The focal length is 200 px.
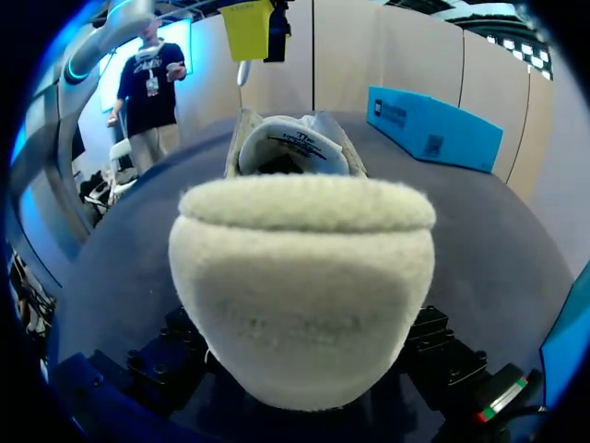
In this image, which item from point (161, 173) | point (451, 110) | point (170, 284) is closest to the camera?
point (170, 284)

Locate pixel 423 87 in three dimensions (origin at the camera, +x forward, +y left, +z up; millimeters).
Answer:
(1190, -1055, 1274)

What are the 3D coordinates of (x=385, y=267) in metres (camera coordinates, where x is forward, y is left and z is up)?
(0.042, -0.018, -0.009)

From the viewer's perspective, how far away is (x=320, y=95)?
1.341 meters

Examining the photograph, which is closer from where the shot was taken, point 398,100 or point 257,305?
point 257,305

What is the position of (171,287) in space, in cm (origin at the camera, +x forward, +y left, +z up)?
(13.7, 12.2, -5.4)

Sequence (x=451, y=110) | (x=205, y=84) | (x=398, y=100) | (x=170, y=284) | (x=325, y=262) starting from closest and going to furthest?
(x=325, y=262) → (x=170, y=284) → (x=451, y=110) → (x=398, y=100) → (x=205, y=84)

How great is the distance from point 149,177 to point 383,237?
479mm

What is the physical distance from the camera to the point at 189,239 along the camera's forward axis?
0.042 m

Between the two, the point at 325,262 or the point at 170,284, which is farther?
the point at 170,284

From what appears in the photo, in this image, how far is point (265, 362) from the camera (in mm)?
49

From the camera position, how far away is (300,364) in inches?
1.91

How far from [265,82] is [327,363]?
1.884 metres

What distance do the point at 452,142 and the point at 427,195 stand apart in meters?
0.210

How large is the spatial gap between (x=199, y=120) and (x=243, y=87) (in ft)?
1.933

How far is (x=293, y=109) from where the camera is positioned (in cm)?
145.0

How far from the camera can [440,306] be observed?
0.403 feet

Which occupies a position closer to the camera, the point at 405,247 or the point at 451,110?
the point at 405,247

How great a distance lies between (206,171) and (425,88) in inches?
75.96

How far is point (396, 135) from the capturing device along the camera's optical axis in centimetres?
41.2

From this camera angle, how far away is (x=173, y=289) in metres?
0.136

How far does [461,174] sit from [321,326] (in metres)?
0.452

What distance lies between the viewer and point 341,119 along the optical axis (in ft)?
2.027
